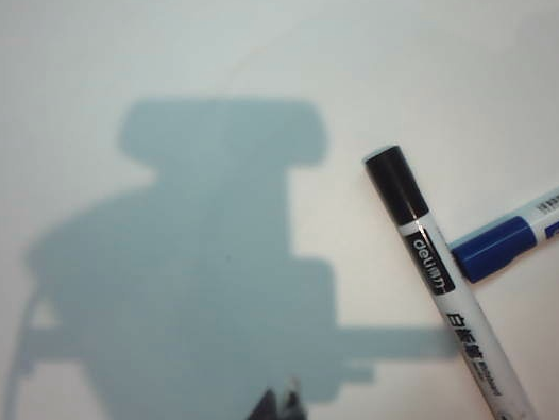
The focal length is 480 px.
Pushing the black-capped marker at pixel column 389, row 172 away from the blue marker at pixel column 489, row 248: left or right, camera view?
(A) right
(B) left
(B)

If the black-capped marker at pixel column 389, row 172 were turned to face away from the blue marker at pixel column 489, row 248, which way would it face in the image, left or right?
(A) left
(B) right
(A)

